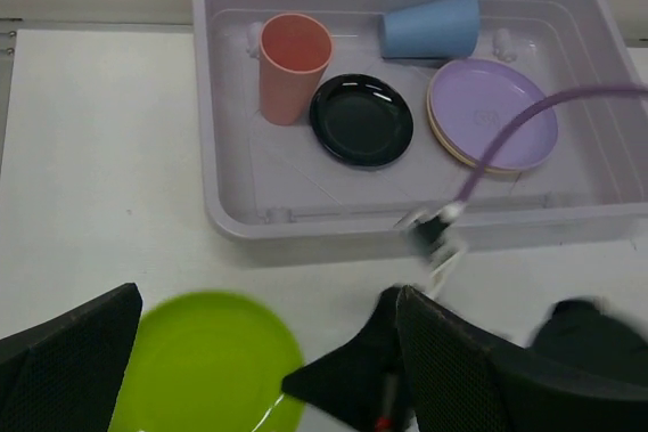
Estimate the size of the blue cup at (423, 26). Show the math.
True size ≈ 13.8 cm
Opposite edges: (380, 26), (480, 26)
Apparent size = 480 − 380 = 100 px
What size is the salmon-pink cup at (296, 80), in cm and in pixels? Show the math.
True size ≈ 12.8 cm
Opposite edges: (296, 14), (296, 119)
Apparent size = 119 − 14 = 105 px
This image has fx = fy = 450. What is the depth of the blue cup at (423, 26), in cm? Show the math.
Distance from the camera = focal length × true size ÷ apparent size = 450 × 13.8 ÷ 100 = 62.1 cm
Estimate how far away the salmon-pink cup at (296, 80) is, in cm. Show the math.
Distance from the camera = focal length × true size ÷ apparent size = 450 × 12.8 ÷ 105 = 54.9 cm
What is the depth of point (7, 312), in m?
0.499
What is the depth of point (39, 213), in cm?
53.9
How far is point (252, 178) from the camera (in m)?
0.592
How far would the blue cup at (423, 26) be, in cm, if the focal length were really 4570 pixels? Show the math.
Distance from the camera = focal length × true size ÷ apparent size = 4570 × 13.8 ÷ 100 = 630.7 cm
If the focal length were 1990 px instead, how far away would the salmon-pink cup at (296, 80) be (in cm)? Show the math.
Distance from the camera = focal length × true size ÷ apparent size = 1990 × 12.8 ÷ 105 = 242.6 cm
